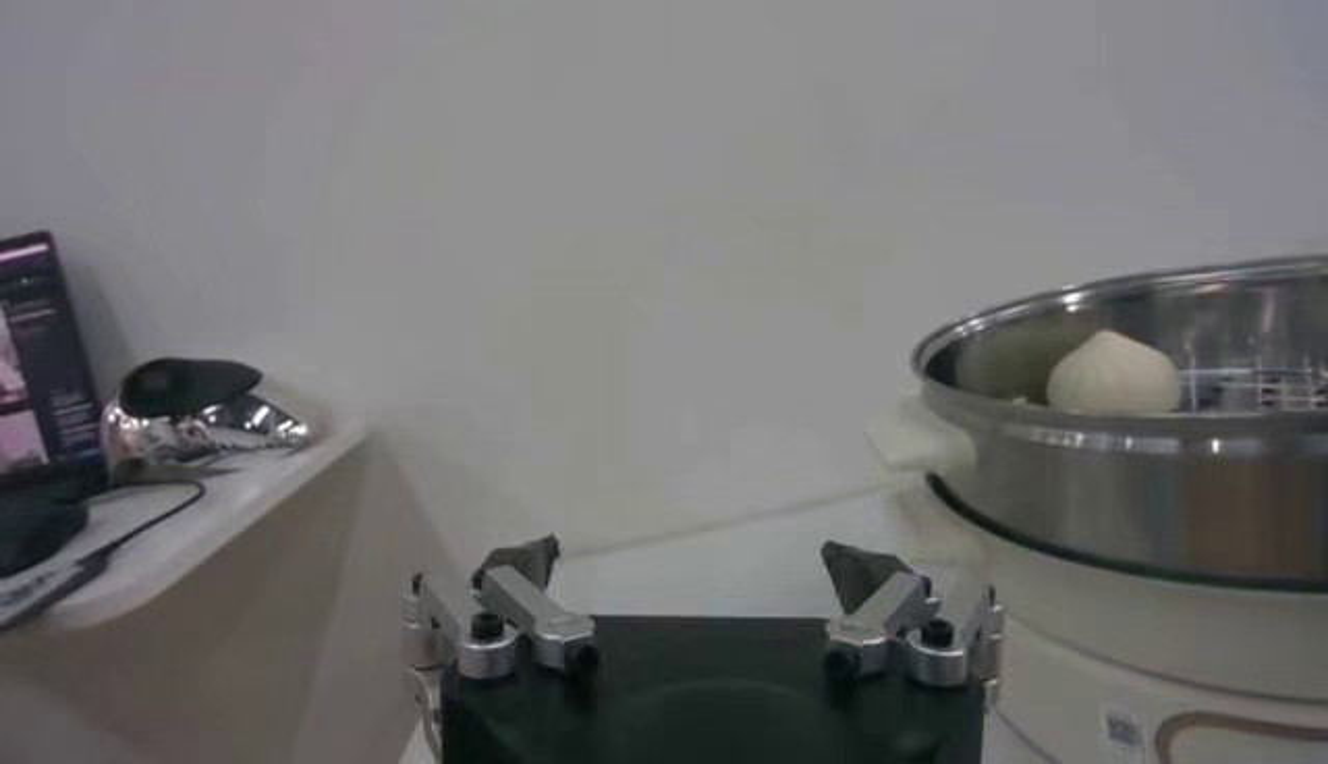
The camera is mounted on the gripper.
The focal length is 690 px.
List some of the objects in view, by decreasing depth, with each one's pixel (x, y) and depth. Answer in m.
- black and silver object: [50, 453]; 0.696 m
- black and silver object: [169, 416]; 0.629 m
- black and silver object: [1229, 488]; 0.255 m

